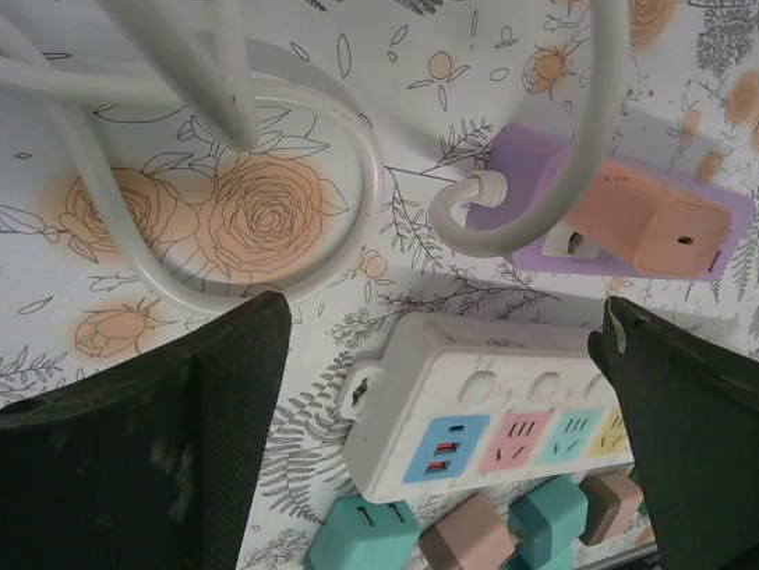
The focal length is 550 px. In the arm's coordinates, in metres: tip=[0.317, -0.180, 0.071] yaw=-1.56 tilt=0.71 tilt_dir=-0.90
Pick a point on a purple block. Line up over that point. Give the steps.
Purple block: at (530, 157)
Going straight down, the gripper lands at: (352, 227)
Offset right in the image ~ 0.062 m
Offset up in the image ~ 0.020 m
Image right, in the arm's axes = (cos(yaw), sin(yaw)) = (cos(-1.56), sin(-1.56)) = (0.011, -1.000)
Image up, in the arm's axes = (-sin(yaw), cos(yaw)) = (1.000, 0.011)
Move = offset right * image right + offset up * image up = 0.062 * (0.011, -1.000) + 0.020 * (1.000, 0.011) = (0.021, -0.062) m
Target = tip + move = (0.317, -0.180) + (0.021, -0.062) = (0.338, -0.242) m
Distance to move = sqrt(0.021**2 + (-0.062)**2) = 0.065 m
Lined up already (within 0.02 m)? 0.065 >= 0.02, so no
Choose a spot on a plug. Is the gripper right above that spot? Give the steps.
Plug: at (363, 535)
Going straight down, the gripper lands at: (352, 227)
Offset right in the image ~ -0.014 m, after correcting for the viewing angle (in raw pixels, the point is right of the landing spot)
Offset up in the image ~ -0.142 m
Image right, in the arm's axes = (cos(yaw), sin(yaw)) = (cos(-1.56), sin(-1.56)) = (0.011, -1.000)
Image up, in the arm's axes = (-sin(yaw), cos(yaw)) = (1.000, 0.011)
Move = offset right * image right + offset up * image up = -0.014 * (0.011, -1.000) + (-0.142) * (1.000, 0.011) = (-0.142, 0.012) m
Target = tip + move = (0.317, -0.180) + (-0.142, 0.012) = (0.175, -0.168) m
Distance to move = sqrt((-0.142)**2 + 0.012**2) = 0.143 m
Lined up (within 0.02 m)? 0.143 >= 0.02, so no
